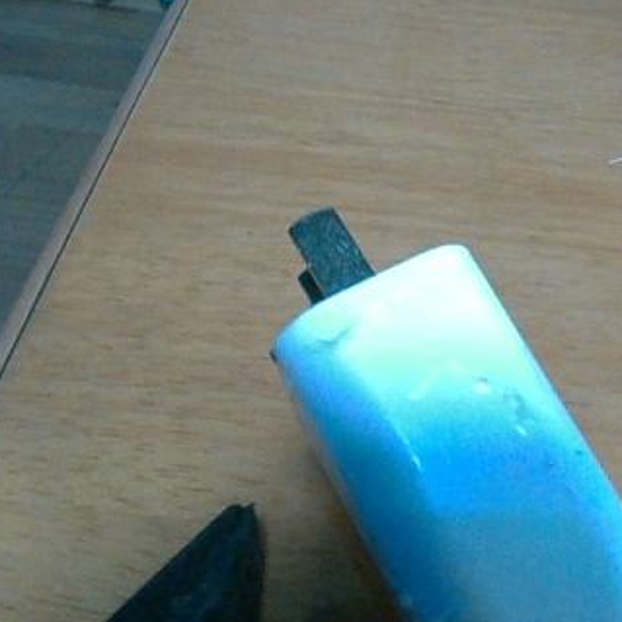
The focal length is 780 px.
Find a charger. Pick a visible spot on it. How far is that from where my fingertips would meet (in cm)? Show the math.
Where the fingertips would meet: pixel (487, 522), depth ≈ 10.2 cm
Charger: pixel (470, 490), depth ≈ 8.2 cm
Ahead = object depth − fingertip depth = 8.2 − 10.2 = -2.0 cm
Right of the fingertips ≈ -0.4 cm
Down from the fingertips ≈ -0.7 cm
Total distance = √(ahead² + right² + down²) = √((-2.0)² + (-0.4)² + (-0.7)²) = 2.2 cm
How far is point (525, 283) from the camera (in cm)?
14.8
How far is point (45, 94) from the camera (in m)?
1.053
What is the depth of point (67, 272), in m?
0.144
